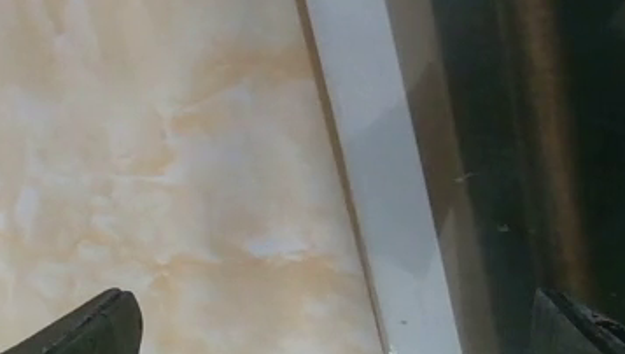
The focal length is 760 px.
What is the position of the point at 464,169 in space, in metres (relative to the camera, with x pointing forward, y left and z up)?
(0.154, -0.031, 0.002)

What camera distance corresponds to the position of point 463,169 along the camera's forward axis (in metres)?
0.154

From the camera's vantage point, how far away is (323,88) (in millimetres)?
164

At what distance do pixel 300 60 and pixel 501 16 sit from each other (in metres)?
0.044

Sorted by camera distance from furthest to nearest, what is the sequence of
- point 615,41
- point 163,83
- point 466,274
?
point 163,83 → point 466,274 → point 615,41

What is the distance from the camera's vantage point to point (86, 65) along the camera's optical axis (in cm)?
19.2

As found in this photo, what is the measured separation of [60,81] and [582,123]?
0.424 feet

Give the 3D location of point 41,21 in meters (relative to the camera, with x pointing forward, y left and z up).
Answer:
(0.195, 0.069, 0.039)

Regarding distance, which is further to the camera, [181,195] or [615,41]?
[181,195]

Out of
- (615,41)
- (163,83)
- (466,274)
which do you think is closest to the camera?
(615,41)

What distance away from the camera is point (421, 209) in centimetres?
16.1

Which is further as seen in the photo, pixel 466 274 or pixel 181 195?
pixel 181 195

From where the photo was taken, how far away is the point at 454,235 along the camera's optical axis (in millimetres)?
159

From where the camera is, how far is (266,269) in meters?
0.184

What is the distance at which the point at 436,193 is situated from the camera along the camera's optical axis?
6.24 inches

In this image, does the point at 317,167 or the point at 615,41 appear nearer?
the point at 615,41

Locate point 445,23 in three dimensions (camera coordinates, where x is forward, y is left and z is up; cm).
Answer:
(14.8, -2.6, 3.0)

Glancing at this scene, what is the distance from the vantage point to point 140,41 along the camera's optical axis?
18.3 cm

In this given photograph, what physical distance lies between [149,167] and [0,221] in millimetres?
61

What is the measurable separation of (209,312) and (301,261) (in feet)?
0.111

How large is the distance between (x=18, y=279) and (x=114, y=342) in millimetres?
108

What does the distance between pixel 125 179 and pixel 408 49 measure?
0.278ft

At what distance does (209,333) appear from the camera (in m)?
0.199
